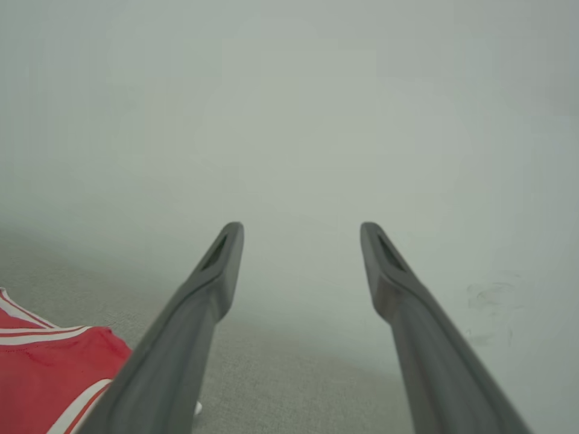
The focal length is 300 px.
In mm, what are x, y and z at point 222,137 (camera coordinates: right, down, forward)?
(-124, -150, 549)

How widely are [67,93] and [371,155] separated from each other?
60.7 centimetres

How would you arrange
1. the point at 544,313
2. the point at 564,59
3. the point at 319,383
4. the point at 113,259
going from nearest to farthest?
the point at 319,383 < the point at 564,59 < the point at 544,313 < the point at 113,259

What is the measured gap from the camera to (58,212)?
2.083 feet

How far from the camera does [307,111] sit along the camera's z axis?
0.517m

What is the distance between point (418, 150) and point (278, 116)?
25.2 centimetres

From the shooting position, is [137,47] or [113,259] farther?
[113,259]

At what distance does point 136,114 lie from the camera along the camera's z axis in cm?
56.7

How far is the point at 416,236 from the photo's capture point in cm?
52.8

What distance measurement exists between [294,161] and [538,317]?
0.540 metres

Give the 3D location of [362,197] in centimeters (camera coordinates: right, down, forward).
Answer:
(13.2, -3.6, 53.1)

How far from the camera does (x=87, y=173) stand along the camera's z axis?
1.989ft

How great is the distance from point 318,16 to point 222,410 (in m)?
0.575

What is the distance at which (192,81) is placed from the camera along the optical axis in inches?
21.18

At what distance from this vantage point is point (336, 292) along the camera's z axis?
1.878 feet

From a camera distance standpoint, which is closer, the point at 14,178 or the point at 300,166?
the point at 300,166

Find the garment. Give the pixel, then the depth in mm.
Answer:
(3, 362), 255 mm

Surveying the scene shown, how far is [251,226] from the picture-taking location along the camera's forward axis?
572 mm
